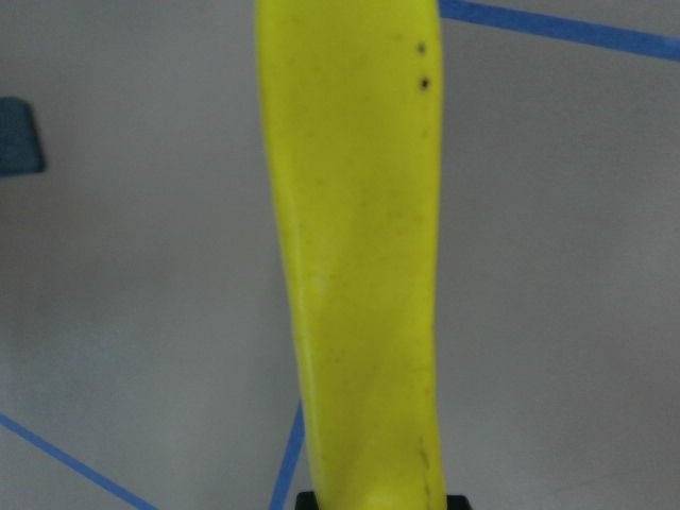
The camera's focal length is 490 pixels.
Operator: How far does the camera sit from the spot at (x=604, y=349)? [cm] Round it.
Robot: about 26 cm
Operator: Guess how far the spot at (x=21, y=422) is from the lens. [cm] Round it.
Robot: about 43 cm
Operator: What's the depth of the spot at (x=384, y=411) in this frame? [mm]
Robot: about 117 mm
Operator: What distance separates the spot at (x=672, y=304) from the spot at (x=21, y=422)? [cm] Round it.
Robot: about 50 cm
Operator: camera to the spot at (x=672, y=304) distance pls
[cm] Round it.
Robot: about 25 cm
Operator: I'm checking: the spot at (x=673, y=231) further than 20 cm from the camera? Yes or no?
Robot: yes
